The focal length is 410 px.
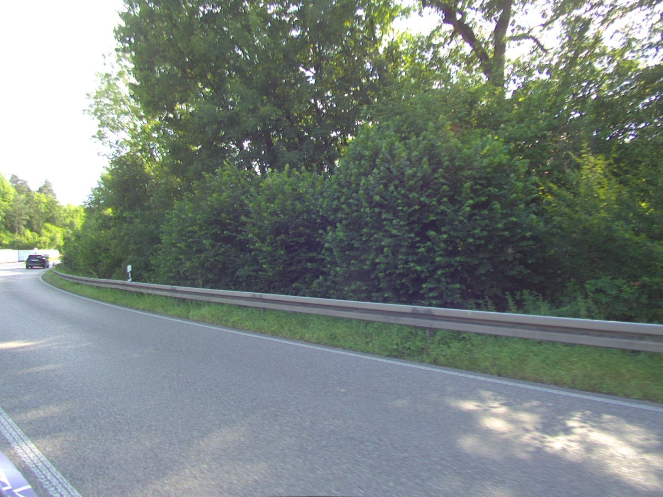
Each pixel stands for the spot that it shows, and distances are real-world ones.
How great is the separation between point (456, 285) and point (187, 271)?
8245 millimetres

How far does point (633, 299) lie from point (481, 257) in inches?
98.7

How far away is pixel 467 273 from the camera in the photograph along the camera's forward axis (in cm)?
890

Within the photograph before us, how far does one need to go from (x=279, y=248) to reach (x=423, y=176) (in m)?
4.23

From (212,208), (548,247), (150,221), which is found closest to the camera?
(548,247)

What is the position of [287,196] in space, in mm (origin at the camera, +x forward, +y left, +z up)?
(11197, 1194, 1361)

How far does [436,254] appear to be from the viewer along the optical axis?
339 inches

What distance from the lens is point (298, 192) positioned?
10.8 m

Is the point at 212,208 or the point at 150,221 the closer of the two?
the point at 212,208

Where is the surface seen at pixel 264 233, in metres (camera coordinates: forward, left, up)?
(11.15, 1.83, 0.40)

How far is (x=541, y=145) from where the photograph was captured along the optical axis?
11.9m

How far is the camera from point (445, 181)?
8.01 m

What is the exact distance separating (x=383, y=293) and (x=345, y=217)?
1.82 m

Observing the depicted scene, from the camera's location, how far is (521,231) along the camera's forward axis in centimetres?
804

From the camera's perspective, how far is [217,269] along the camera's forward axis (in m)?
12.5

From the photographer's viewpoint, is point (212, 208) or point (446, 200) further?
point (212, 208)

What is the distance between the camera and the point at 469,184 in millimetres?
8429

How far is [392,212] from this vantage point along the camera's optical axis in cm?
861

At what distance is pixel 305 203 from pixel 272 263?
199 centimetres

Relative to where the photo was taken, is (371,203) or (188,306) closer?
(371,203)

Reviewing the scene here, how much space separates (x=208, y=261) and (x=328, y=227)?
14.6ft

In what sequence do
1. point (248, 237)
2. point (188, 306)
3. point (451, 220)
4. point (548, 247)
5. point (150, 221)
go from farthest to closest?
point (150, 221) > point (248, 237) > point (188, 306) > point (548, 247) > point (451, 220)

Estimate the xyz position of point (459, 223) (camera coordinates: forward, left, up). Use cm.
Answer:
(861, -263, 49)
